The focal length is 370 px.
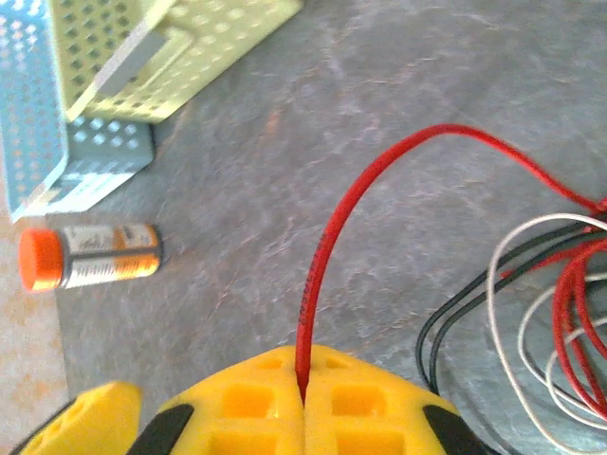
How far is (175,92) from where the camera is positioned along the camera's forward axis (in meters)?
0.307

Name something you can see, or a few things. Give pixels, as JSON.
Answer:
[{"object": "cables", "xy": [561, 314]}, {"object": "black wire", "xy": [435, 349]}, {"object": "white wire", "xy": [490, 286]}, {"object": "red wire", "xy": [327, 227]}]

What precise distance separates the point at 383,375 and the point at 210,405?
0.033 m

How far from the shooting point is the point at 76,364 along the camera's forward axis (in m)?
0.552

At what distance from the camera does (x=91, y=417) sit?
7.24 inches

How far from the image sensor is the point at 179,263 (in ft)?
1.164

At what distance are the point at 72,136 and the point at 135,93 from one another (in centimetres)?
7.2

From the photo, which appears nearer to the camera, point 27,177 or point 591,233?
point 591,233

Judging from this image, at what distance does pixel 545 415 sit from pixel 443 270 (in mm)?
78

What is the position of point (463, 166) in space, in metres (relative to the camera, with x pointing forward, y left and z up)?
(0.184, -0.078, 0.029)

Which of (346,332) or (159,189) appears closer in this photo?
(346,332)

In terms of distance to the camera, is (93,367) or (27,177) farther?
(93,367)

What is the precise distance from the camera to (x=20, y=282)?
2.079 feet

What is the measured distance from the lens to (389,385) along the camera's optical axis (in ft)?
0.229

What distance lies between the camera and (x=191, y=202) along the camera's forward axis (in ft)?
1.109

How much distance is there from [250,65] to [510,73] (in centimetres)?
18.2

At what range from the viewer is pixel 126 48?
228 mm

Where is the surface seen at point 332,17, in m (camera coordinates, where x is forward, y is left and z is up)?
(0.230, -0.016, 0.129)
